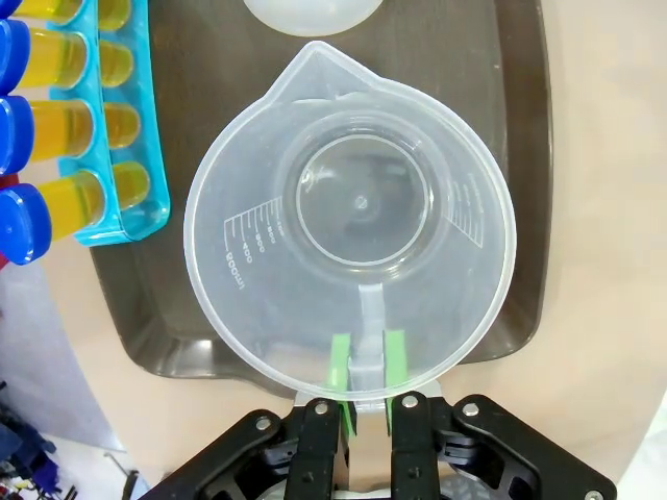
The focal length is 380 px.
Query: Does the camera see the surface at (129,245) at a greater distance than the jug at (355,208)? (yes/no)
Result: yes
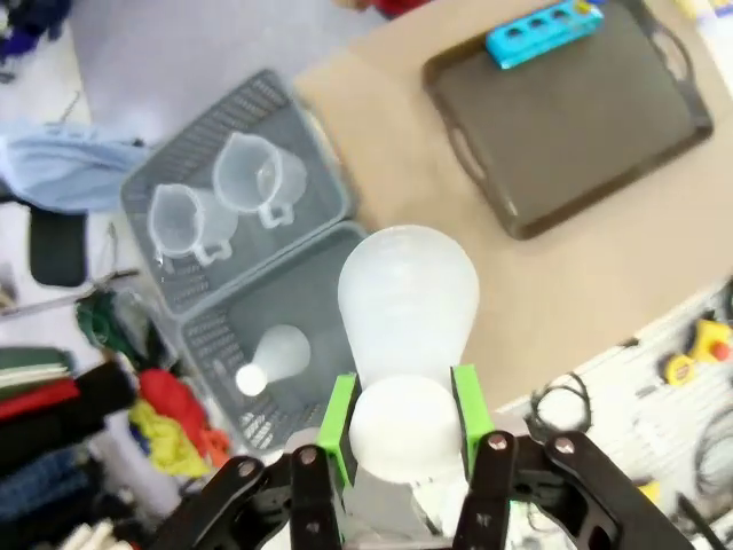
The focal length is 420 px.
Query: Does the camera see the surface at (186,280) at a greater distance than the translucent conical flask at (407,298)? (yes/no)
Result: yes
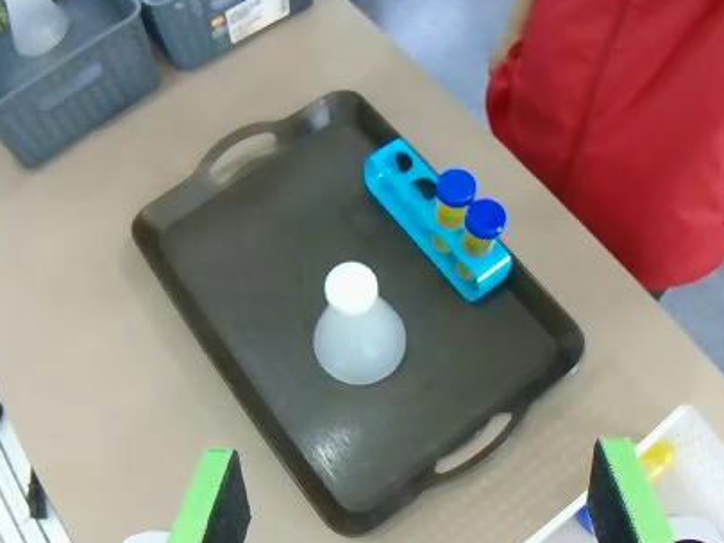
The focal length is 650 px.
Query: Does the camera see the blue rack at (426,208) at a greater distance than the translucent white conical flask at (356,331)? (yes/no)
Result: yes
